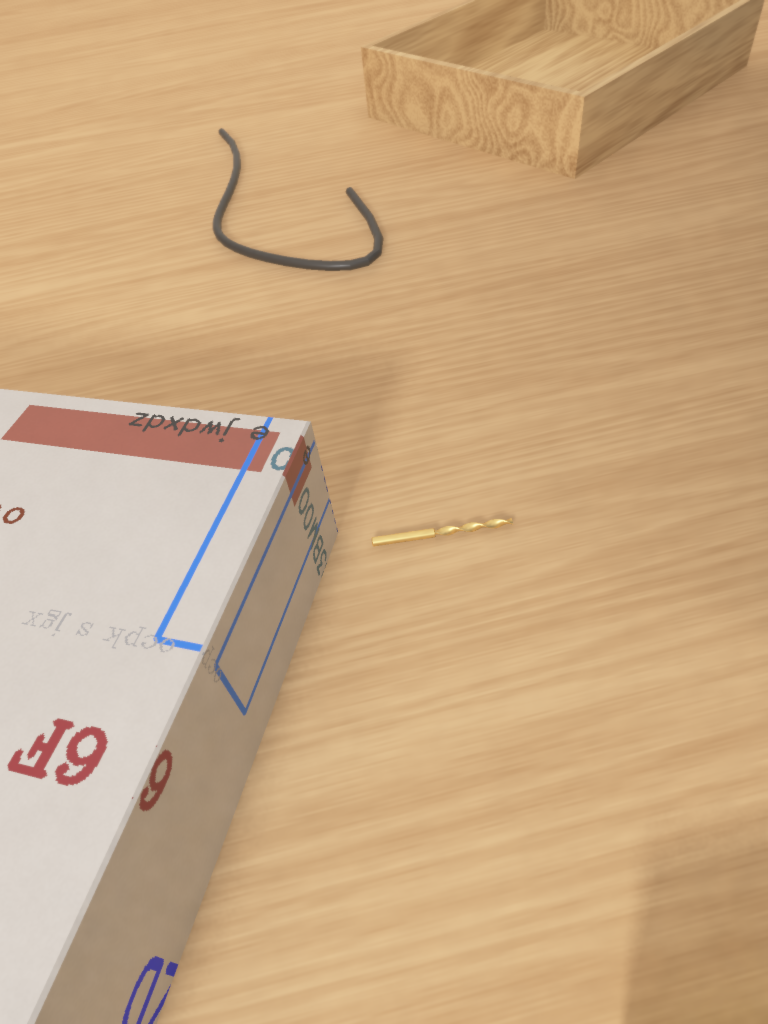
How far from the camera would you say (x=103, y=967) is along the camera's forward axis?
12.8cm

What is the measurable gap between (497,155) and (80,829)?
41.9 centimetres

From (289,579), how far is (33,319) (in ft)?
0.81

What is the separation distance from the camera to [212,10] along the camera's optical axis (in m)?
0.69

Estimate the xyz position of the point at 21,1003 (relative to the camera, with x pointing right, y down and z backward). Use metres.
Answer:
(-0.060, 0.081, -0.112)

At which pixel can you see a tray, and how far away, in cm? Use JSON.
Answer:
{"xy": [558, 58], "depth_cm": 50.0}

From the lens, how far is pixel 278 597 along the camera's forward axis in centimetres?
19.0

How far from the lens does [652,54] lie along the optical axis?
38.1cm

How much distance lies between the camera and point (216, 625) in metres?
0.15

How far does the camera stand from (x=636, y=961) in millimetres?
151

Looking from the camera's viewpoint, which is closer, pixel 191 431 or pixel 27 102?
pixel 191 431

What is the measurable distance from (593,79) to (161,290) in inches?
13.36

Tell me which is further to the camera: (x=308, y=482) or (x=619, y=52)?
(x=619, y=52)

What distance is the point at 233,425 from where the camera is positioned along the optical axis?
0.20m

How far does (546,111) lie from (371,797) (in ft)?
1.20

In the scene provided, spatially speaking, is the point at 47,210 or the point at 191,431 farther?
the point at 47,210

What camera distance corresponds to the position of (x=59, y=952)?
4.56 inches

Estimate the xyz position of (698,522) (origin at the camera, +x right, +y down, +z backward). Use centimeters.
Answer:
(10.5, 0.4, -22.6)
